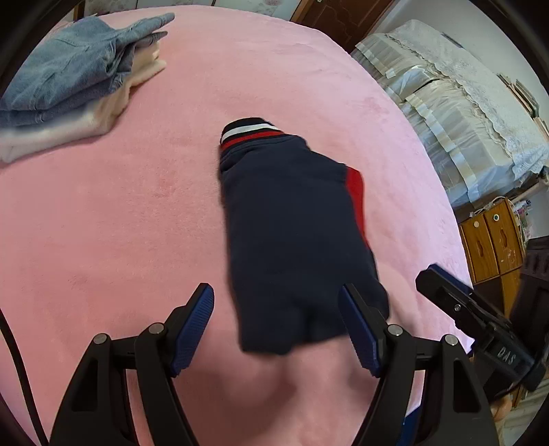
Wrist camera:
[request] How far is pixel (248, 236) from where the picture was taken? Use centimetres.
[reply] approx. 17 centimetres
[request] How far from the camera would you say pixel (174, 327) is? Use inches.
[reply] approx. 3 inches
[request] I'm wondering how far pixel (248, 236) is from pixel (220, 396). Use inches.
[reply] approx. 6 inches
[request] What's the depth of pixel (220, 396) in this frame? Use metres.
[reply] approx. 0.13 metres
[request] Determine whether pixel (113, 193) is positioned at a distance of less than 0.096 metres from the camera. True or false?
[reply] false
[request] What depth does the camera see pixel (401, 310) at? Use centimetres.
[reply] approx. 24 centimetres
